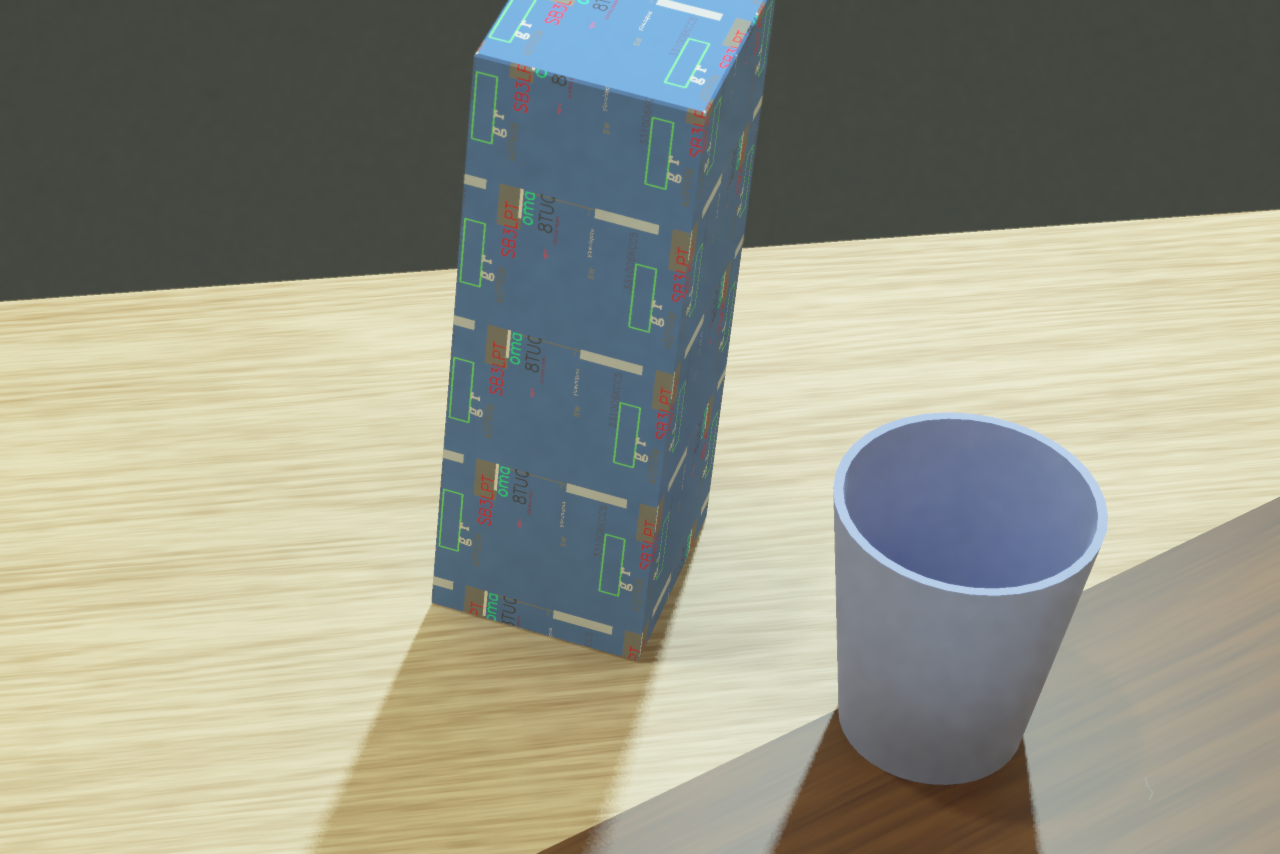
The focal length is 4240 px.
Would the spot at (825, 78) be farther from the viewpoint than the spot at (592, 466)? Write 1 for yes and 0 for no. Answer: 1
Depth difference? the spot at (765, 125) vs. the cup near (941, 643). Answer: 1.76 m.
What depth does the camera see the box near (594, 307) at? Answer: 1.26 m.
Please tell me the depth of the spot at (595, 430) as seen from the camera. Answer: 1.28 m.
What's the straight distance from the box near (594, 307) over to the cup near (941, 643)? Answer: 0.14 m.
How far into the scene is the spot at (617, 149), counting from the camera? Answer: 1.22 m.
So how much further back is the spot at (743, 323) than the spot at (1099, 492), then? Answer: 0.19 m.
